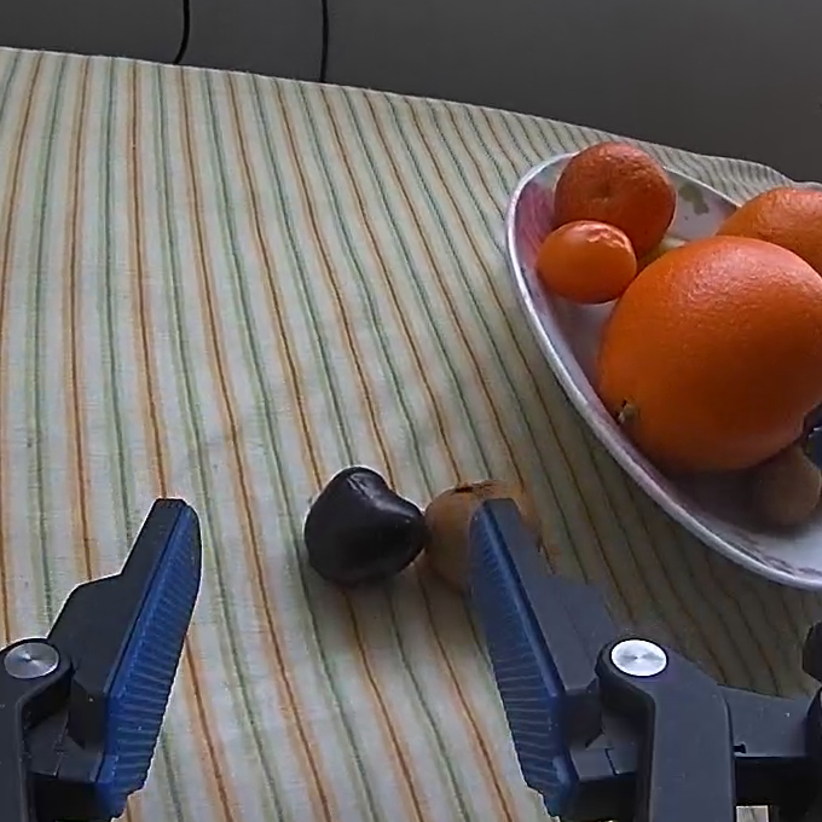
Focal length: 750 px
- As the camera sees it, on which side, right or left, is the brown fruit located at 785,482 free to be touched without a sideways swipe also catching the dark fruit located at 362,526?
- right
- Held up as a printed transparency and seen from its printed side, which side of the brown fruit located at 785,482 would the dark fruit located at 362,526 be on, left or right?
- left
